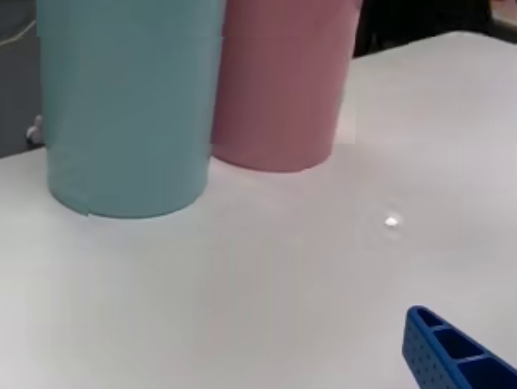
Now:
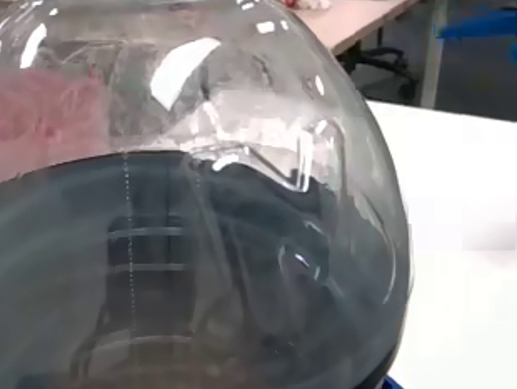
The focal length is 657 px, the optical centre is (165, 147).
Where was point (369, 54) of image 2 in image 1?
out of view
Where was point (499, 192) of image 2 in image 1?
out of view
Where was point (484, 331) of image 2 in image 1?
out of view
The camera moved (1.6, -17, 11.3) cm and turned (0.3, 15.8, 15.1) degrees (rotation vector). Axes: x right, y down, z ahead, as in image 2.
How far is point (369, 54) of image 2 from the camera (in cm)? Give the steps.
In image 1: out of view, so can't triangulate
Depth ≈ 326.9 cm
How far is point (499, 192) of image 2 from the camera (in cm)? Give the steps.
In image 1: out of view, so can't triangulate
Depth ≈ 73.2 cm
